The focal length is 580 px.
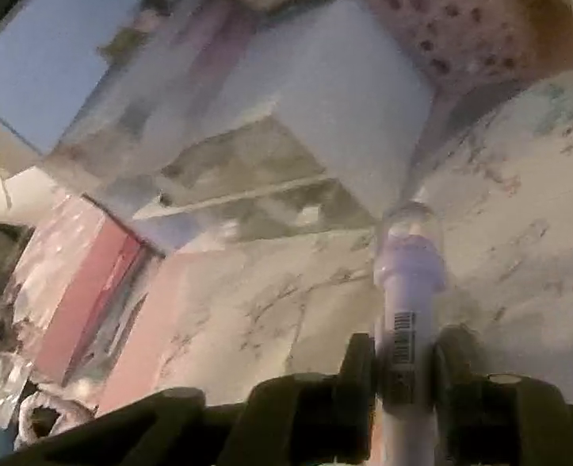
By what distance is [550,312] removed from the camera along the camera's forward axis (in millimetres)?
219

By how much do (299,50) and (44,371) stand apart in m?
0.47

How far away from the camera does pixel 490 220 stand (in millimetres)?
266

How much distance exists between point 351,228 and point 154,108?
0.13 meters

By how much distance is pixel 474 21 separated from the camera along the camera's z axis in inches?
11.39

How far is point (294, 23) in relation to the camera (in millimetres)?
316

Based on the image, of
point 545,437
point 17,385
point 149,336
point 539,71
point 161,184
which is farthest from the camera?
point 17,385

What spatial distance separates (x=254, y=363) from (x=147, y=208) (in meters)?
0.16

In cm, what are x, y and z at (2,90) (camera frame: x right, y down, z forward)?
(-16.0, -7.5, 29.5)

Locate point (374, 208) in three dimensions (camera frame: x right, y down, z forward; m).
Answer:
(0.046, -0.013, 0.306)

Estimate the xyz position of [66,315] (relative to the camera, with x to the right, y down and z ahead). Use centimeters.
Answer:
(-24.2, 8.9, 61.1)

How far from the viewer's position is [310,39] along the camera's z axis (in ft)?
0.94

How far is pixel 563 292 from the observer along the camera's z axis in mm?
219

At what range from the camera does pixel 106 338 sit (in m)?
0.63

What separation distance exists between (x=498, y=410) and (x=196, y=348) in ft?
0.99

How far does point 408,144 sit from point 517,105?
73 mm

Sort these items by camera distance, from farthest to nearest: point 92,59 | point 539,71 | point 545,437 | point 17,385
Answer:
point 17,385
point 92,59
point 539,71
point 545,437

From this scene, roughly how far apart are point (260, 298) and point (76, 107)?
0.16 meters

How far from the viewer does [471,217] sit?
275 mm

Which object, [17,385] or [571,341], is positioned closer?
[571,341]

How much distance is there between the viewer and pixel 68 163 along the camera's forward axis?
0.36 meters

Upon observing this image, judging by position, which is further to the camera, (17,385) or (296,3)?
(17,385)
